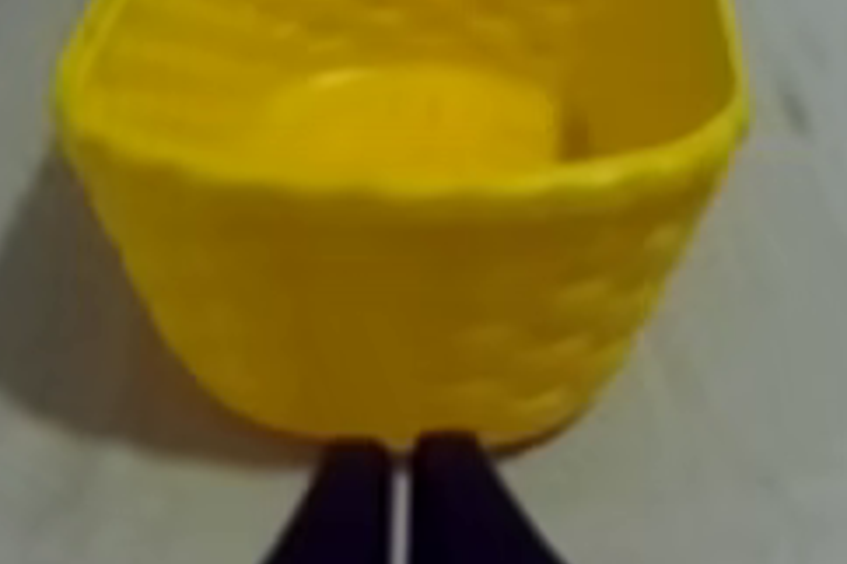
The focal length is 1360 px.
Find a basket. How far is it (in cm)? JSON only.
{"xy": [400, 106], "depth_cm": 54.2}
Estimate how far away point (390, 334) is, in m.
0.359
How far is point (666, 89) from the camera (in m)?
0.458
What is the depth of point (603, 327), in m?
0.373
